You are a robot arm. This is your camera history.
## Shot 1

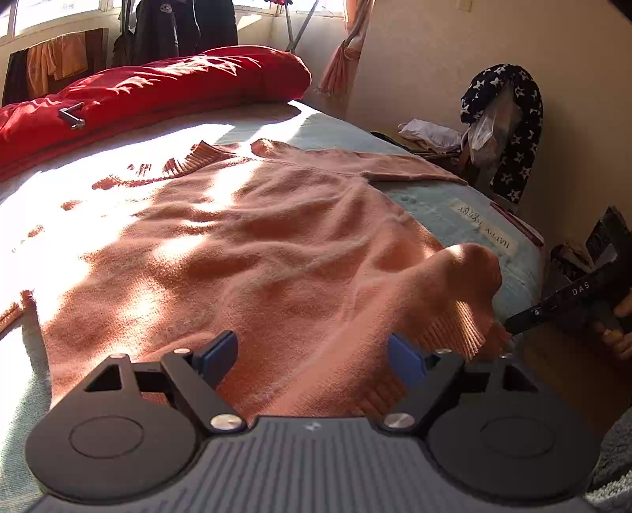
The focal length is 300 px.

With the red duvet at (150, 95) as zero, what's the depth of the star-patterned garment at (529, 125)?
The star-patterned garment at (529, 125) sits 0.282 m further back.
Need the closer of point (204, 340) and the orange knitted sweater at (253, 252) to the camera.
It looks like point (204, 340) is nearer.
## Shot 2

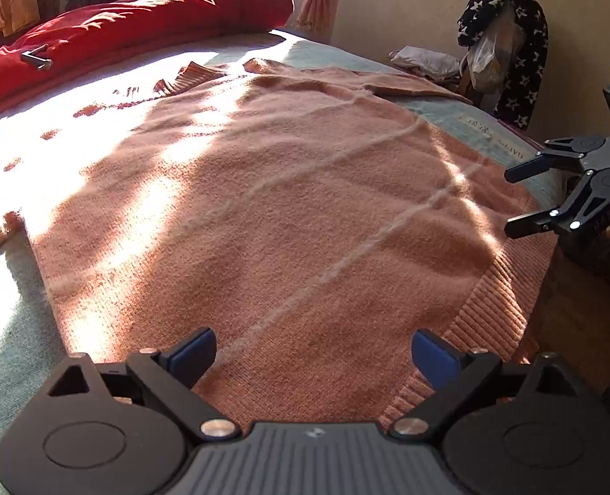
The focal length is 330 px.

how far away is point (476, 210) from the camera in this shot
Around 0.282 m.
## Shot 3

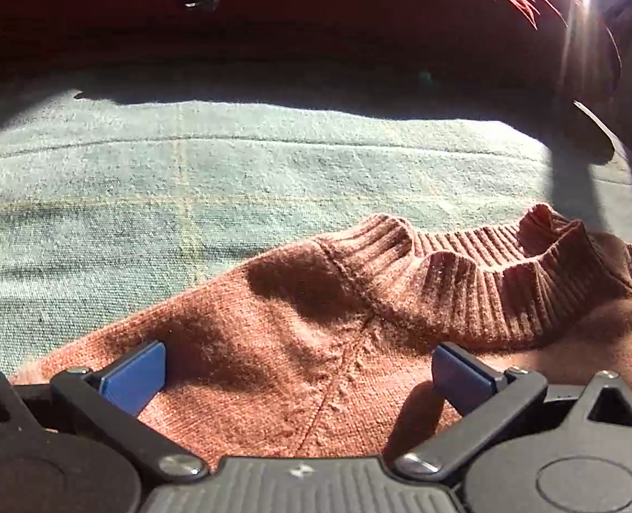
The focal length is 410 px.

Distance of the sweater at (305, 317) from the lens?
0.164 m from the camera.
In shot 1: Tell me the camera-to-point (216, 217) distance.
It's about 0.309 m away.
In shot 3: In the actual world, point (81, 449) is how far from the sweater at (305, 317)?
Roughly 0.113 m in a straight line.
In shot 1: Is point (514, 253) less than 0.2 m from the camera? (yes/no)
no
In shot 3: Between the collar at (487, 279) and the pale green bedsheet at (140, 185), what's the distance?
~0.186 m
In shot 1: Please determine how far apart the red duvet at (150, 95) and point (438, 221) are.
About 0.698 m, straight-line.
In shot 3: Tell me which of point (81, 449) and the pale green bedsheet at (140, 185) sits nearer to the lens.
It looks like point (81, 449) is nearer.
